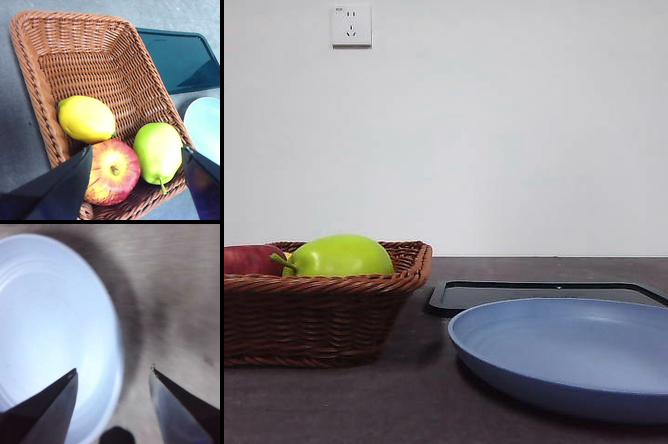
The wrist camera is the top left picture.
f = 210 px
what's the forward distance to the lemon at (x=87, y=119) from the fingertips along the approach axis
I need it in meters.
The lemon at (x=87, y=119) is 0.128 meters ahead.
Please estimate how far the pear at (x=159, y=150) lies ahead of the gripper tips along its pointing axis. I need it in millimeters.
The pear at (x=159, y=150) is 118 millimeters ahead.
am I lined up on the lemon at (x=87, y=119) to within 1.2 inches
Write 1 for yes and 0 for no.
0
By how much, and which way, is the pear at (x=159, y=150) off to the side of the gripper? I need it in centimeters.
That's 2.6 centimeters right.
